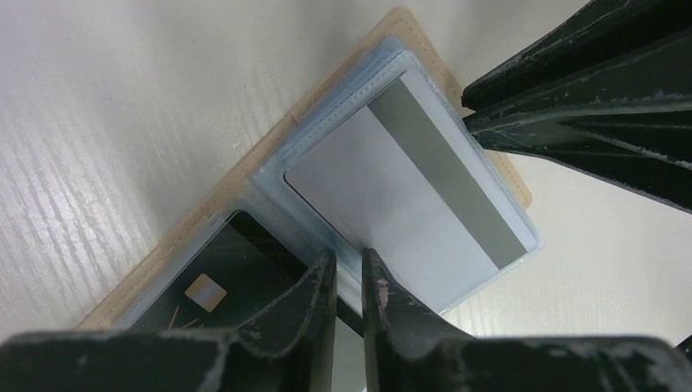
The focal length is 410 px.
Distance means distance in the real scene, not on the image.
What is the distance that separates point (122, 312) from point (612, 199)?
0.234 metres

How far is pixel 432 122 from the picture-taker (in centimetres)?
13.7

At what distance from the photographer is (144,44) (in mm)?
121

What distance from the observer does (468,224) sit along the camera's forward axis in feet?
0.496

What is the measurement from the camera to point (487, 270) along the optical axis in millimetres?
160

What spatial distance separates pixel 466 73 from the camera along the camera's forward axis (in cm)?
16.6

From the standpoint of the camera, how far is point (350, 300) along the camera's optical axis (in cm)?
15.4

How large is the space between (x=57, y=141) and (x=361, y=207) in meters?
0.095

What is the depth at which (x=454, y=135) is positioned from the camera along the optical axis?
0.138 metres

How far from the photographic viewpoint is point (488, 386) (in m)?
0.030

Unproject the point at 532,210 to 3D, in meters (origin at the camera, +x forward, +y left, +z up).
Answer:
(0.192, -0.090, -0.007)

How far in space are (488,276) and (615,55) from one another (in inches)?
3.55

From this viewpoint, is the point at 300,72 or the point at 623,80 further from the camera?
the point at 300,72

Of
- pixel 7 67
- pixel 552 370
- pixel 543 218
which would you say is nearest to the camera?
pixel 552 370

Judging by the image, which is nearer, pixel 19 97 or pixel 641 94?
pixel 641 94

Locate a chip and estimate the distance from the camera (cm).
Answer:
(204, 293), 13.1 cm

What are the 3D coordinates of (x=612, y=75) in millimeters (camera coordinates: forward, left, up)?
(93, -62, 28)

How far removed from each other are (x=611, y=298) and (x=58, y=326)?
0.264 m
